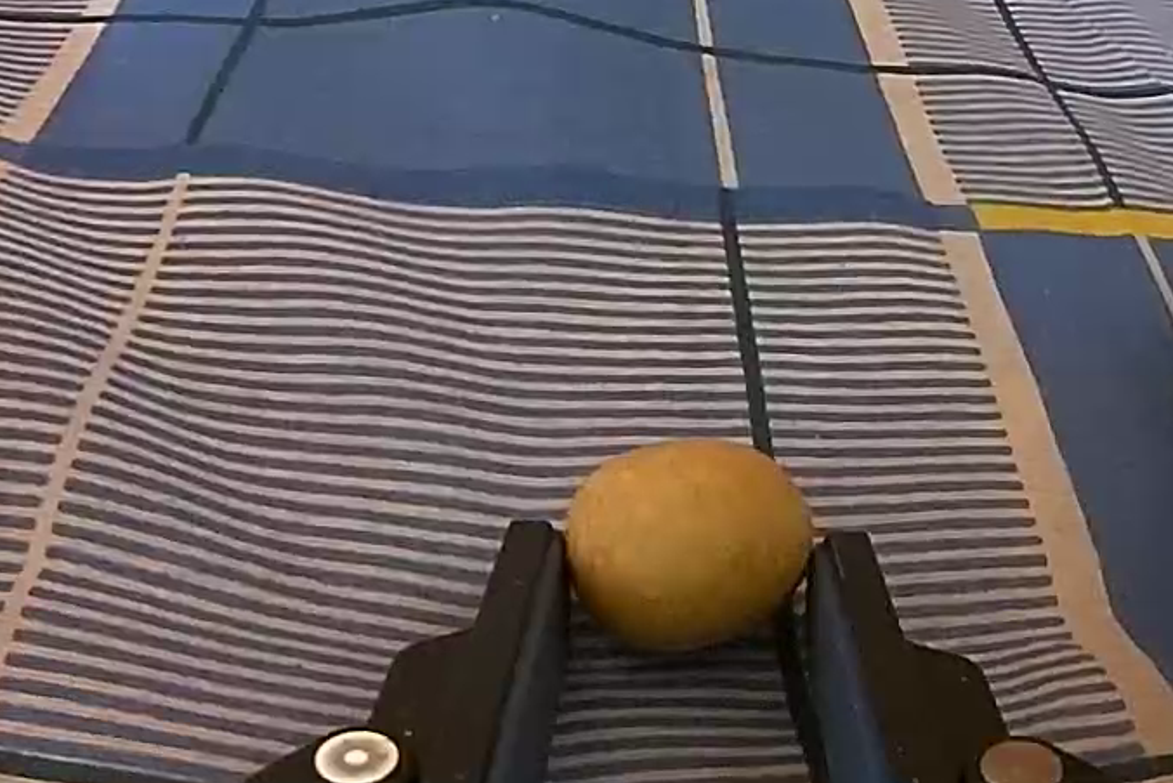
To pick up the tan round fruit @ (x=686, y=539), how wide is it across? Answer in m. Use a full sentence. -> Side to side, the width of the tan round fruit @ (x=686, y=539) is about 0.026 m.
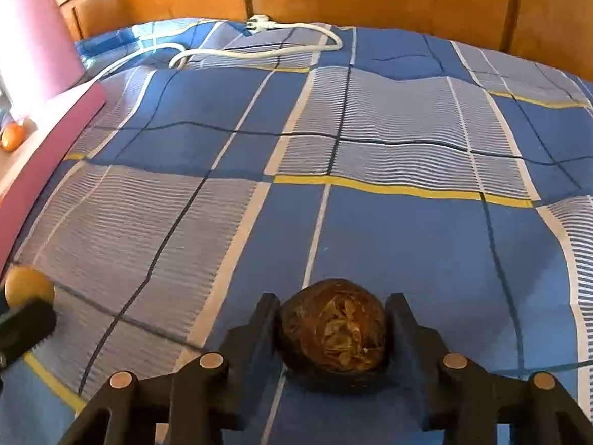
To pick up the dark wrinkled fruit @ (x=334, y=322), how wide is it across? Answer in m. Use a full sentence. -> Side to side, the width of the dark wrinkled fruit @ (x=334, y=322) is about 0.035 m.
